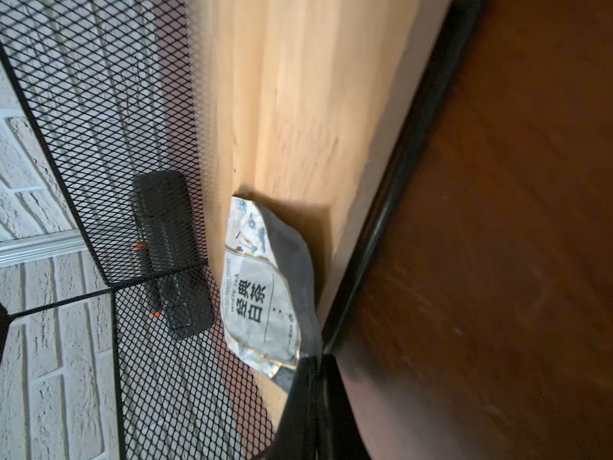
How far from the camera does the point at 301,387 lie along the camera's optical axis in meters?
0.077

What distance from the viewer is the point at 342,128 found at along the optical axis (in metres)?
0.064

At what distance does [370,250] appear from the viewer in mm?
73

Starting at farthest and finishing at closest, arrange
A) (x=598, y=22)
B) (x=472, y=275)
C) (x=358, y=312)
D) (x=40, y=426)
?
1. (x=40, y=426)
2. (x=358, y=312)
3. (x=472, y=275)
4. (x=598, y=22)

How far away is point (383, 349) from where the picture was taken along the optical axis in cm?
8.0

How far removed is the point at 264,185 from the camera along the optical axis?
0.110 meters

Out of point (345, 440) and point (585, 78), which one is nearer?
point (585, 78)

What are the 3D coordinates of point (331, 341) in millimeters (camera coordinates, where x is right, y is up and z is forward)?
(10, -41, 102)

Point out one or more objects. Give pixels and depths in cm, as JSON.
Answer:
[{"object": "shelf", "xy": [301, 99], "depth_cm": 7.4}, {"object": "white-grey tea bag", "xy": [256, 294], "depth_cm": 10.2}]

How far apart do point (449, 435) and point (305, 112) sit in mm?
88

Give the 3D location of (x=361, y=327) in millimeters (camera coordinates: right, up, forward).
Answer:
(19, -31, 87)

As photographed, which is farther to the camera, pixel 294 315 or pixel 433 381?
pixel 294 315

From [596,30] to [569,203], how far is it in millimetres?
21

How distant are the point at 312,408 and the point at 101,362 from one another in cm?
64.9

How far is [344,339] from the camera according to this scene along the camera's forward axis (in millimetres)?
97

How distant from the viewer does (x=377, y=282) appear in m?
0.076

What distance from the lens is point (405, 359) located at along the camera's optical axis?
7.2 centimetres

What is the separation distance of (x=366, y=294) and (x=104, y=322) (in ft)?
2.233
